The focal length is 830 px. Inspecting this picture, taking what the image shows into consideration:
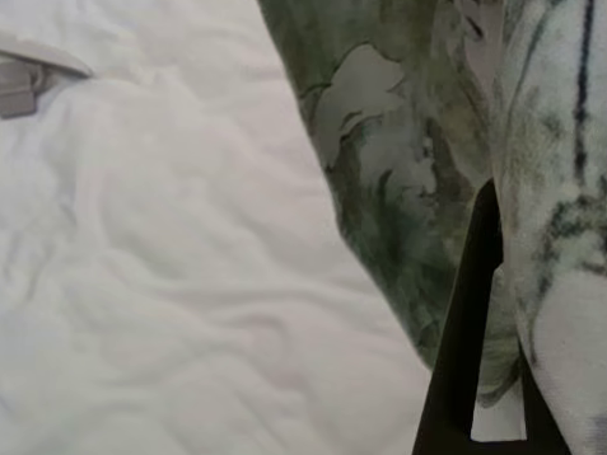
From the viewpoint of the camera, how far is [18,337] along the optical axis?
631 millimetres

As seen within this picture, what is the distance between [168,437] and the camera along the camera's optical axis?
547 millimetres

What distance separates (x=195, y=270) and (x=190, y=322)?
0.045 m

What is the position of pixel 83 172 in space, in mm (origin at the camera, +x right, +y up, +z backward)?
(-171, 44, -720)

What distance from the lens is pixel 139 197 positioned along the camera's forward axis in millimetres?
685

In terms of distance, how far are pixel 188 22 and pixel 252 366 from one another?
1.231 ft

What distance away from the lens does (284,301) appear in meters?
0.587

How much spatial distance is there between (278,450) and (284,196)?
20.4 cm

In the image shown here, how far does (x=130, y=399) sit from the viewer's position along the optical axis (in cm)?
57.2

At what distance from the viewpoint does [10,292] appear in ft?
2.164

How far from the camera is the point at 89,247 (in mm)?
666

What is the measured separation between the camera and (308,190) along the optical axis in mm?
645

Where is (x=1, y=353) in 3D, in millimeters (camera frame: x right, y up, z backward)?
(-201, -88, -625)

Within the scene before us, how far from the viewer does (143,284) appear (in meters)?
0.631

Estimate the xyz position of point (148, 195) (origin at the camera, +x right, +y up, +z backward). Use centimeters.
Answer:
(-11.6, 2.4, -68.5)
